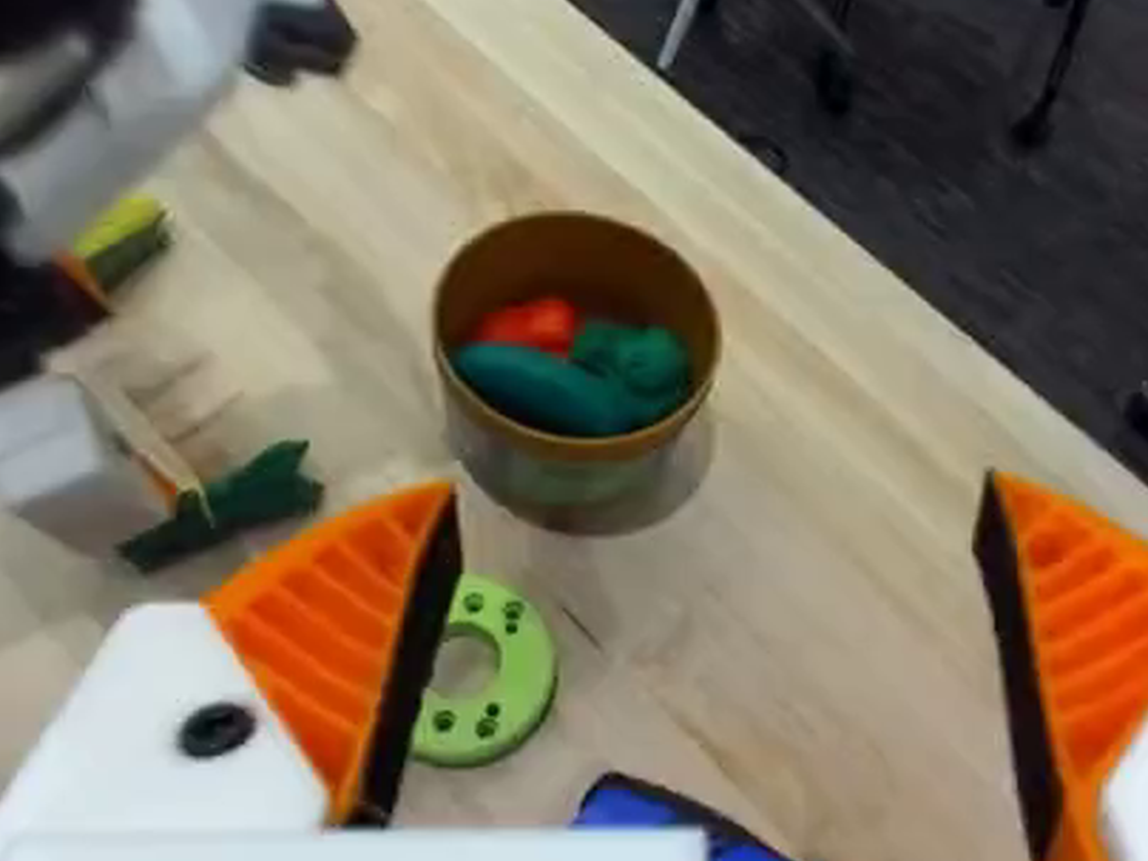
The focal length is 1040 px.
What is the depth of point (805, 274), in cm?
67.2
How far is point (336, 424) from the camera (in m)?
0.558
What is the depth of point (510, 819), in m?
0.473
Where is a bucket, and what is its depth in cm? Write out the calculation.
Pixel: (572, 257)
Endpoints: (575, 214), (575, 504)
Apparent size = 504 - 214 = 290 px
Actual size ≈ 14.9 cm
Distance from the camera = focal length · actual size / apparent size = 1040 · 14.9 / 290 = 53.4 cm
